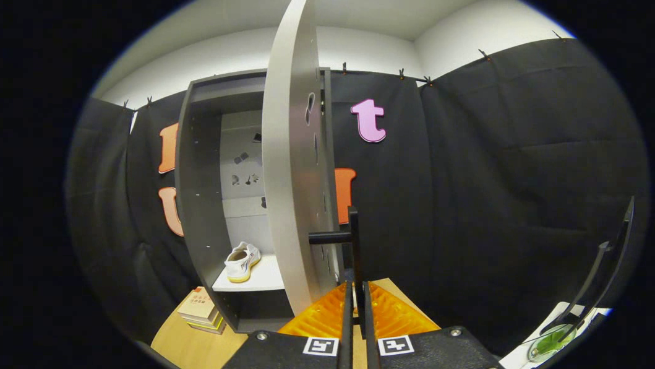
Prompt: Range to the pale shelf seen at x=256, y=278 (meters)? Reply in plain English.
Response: The pale shelf seen at x=256, y=278 lies at roughly 0.475 m from the camera.

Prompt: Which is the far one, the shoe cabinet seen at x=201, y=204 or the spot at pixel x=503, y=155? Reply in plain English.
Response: Of the pair the shoe cabinet seen at x=201, y=204 and the spot at pixel x=503, y=155, the one farther out is the spot at pixel x=503, y=155.

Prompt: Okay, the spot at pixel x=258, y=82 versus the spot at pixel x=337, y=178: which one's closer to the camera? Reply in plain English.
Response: In the comparison between the spot at pixel x=258, y=82 and the spot at pixel x=337, y=178, the closer to the camera is the spot at pixel x=258, y=82.

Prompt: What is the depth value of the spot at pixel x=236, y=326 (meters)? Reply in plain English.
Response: Looking through the camera, the spot at pixel x=236, y=326 is about 0.423 m away.

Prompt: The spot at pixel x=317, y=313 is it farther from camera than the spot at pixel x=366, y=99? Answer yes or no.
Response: No.

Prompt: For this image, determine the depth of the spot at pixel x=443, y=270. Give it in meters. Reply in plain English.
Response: Seen from the camera, the spot at pixel x=443, y=270 lies at a depth of 0.921 m.

